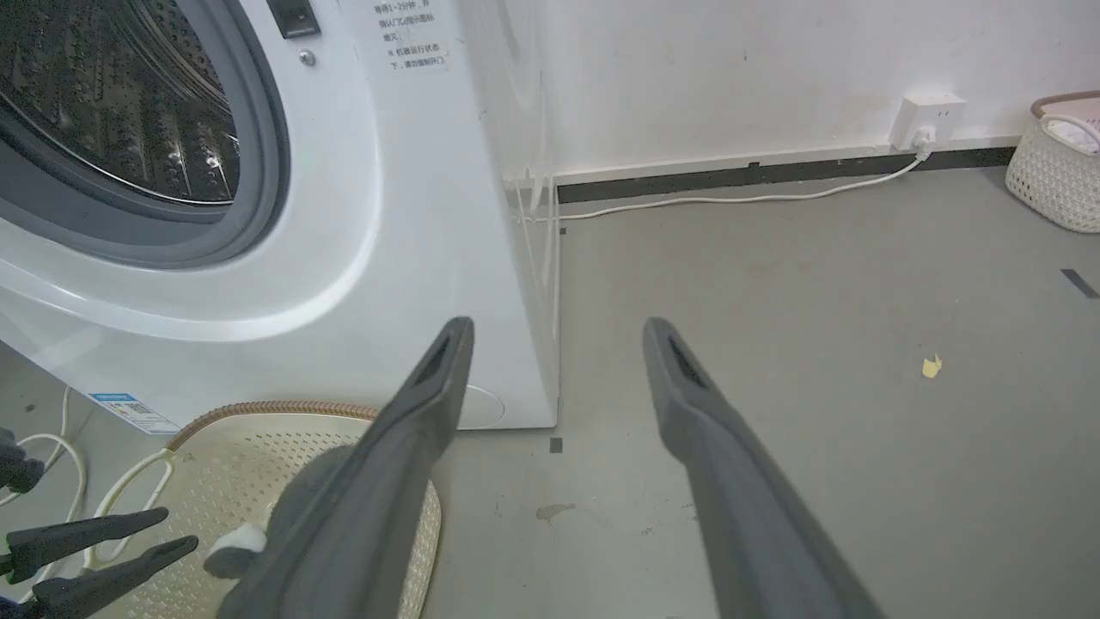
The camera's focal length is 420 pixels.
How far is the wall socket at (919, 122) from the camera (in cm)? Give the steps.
True span ≈ 11.5 cm
Endpoints: (895, 122), (958, 122)
Apparent span = 958 − 895 = 63 px
Depth = focal length × true span ÷ apparent span = 420 × 11.5 ÷ 63 = 76.7 cm
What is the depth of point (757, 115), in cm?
80.9
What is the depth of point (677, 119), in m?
0.83
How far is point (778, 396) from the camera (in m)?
0.60
